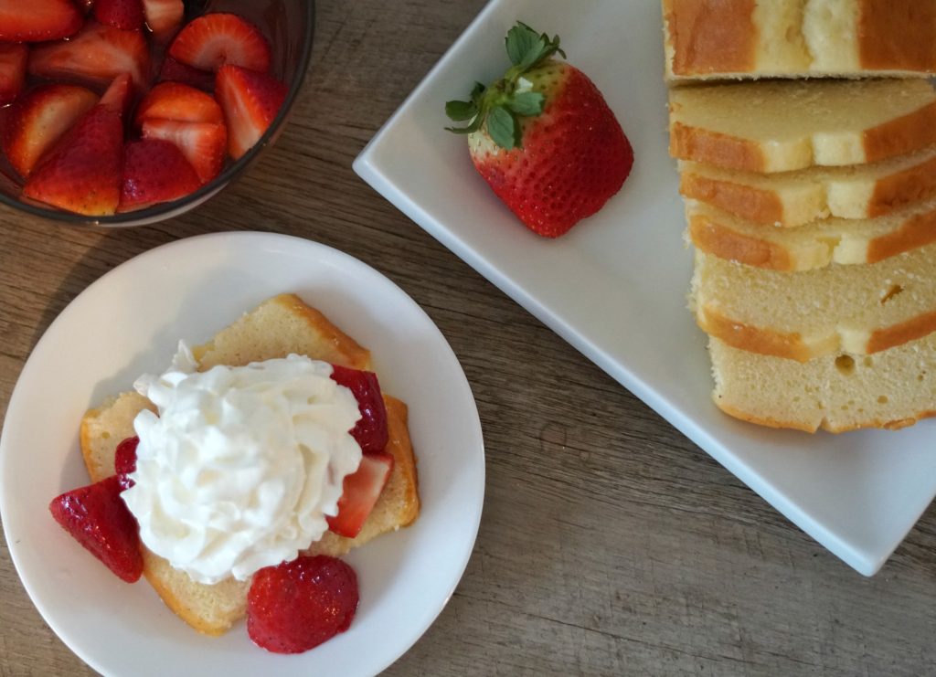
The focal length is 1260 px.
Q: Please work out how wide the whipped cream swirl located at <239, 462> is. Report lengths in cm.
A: about 7.6 cm
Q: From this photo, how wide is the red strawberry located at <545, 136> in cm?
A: about 4.7 cm
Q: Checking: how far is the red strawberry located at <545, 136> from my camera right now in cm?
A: about 40.8 cm
